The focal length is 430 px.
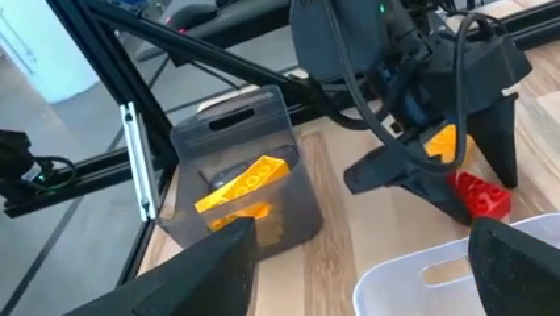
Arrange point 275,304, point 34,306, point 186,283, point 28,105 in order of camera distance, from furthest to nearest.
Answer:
point 28,105 > point 34,306 > point 275,304 > point 186,283

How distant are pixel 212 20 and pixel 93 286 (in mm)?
1374

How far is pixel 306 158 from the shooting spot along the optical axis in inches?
19.84

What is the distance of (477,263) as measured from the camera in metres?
0.10

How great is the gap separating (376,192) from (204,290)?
35.6 cm

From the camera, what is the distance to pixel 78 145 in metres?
3.09

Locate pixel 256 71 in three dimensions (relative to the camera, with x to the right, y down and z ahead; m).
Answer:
(-0.027, -0.107, 0.536)

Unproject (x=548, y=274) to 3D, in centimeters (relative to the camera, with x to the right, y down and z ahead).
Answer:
(4.7, 2.0, 6.9)

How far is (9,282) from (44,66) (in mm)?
2385

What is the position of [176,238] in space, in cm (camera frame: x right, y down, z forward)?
(-8.8, 7.0, 37.6)

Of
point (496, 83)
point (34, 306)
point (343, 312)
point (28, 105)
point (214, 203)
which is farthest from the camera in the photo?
point (28, 105)

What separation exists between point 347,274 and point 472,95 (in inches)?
6.80

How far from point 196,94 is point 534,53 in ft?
9.07

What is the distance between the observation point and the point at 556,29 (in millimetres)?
491

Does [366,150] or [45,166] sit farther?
[45,166]

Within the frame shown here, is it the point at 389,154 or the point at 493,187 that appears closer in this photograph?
the point at 389,154

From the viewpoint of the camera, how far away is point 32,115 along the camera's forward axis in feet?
13.31

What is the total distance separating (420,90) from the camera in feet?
1.00

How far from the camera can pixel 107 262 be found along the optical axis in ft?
6.37

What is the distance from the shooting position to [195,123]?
51.6 centimetres

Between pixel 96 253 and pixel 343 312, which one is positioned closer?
pixel 343 312

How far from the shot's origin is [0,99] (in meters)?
4.88

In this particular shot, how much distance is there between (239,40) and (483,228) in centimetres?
89.3
